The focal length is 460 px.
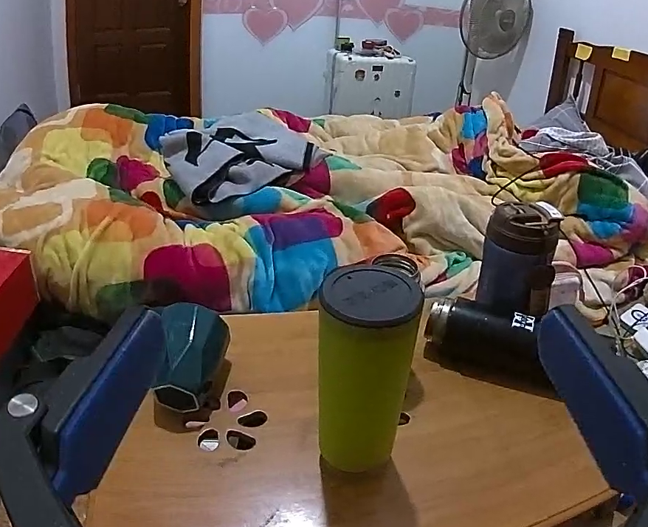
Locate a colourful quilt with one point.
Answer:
(278, 212)

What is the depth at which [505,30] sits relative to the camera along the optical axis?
1.723 metres

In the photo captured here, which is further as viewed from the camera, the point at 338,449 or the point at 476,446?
the point at 476,446

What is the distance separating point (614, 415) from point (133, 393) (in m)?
0.110

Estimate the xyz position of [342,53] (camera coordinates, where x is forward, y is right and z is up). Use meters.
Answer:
(1.842, 0.076, 0.917)

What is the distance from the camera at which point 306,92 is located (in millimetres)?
2273

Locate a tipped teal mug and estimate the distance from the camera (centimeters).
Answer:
[190, 353], 39.2 centimeters

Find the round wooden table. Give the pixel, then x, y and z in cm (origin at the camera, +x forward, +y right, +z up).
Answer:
(339, 523), at (31.7, 0.8, -20.8)

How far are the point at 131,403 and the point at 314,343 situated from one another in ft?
1.334

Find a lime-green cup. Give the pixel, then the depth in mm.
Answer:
(364, 367), 276 mm

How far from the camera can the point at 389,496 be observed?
33.9cm

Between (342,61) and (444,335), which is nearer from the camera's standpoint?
(444,335)

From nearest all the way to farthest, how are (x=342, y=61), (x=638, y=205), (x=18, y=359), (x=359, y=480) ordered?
(x=359, y=480)
(x=18, y=359)
(x=638, y=205)
(x=342, y=61)

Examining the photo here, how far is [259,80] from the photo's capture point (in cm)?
219.9

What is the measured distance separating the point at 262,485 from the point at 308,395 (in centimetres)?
11.4

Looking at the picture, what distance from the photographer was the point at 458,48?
2261 millimetres

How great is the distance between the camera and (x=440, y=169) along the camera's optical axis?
114.4 centimetres

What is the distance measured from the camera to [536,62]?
1.792 metres

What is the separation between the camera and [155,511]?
30.9cm

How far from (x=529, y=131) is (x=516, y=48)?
1085mm

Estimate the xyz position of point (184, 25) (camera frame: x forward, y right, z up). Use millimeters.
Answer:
(2435, -897, 1430)
